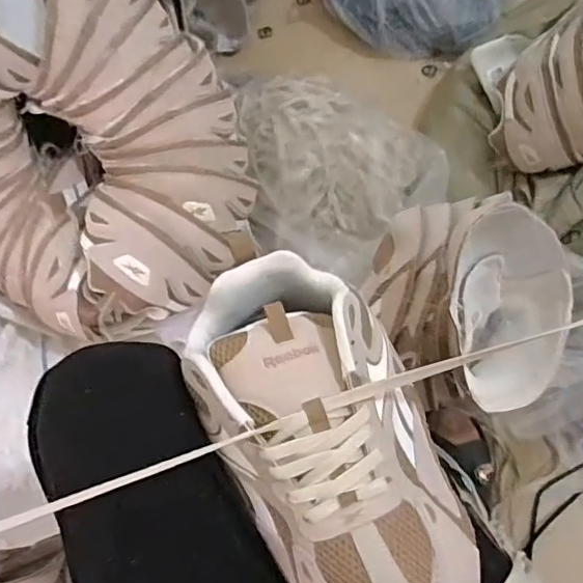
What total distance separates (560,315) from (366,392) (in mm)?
374

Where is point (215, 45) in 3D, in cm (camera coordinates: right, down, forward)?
(-9.9, -33.4, 87.3)

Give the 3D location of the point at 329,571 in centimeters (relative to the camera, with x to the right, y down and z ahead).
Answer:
(2.2, 15.6, 29.9)

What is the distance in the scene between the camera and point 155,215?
0.61m

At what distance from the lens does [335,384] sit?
1.086 ft

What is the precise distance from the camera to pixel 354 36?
35.42 inches

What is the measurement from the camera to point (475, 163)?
2.417 feet

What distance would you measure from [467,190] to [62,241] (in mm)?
478

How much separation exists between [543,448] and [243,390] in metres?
0.51

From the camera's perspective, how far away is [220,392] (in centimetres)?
31.6

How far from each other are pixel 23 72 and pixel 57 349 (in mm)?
310

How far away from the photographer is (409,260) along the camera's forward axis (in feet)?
1.97

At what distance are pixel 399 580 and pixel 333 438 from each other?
0.273 feet

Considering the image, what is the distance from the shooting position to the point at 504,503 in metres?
0.65

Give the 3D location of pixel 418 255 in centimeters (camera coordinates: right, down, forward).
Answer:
(13.5, -3.1, 59.6)

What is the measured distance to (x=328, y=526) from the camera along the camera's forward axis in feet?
0.99

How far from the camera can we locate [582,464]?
2.174 feet

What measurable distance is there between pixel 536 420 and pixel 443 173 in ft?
1.08
